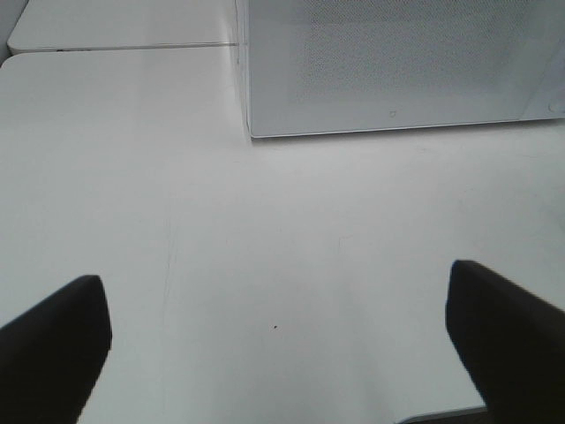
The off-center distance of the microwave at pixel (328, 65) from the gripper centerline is 5.7 centimeters right.
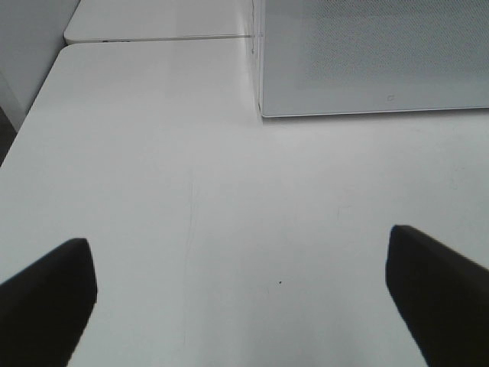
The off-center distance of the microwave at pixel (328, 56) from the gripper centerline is 10.9 centimeters right.
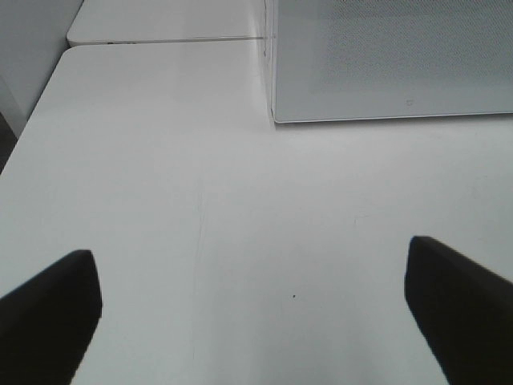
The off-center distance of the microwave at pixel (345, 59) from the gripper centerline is 10.9 centimeters right.
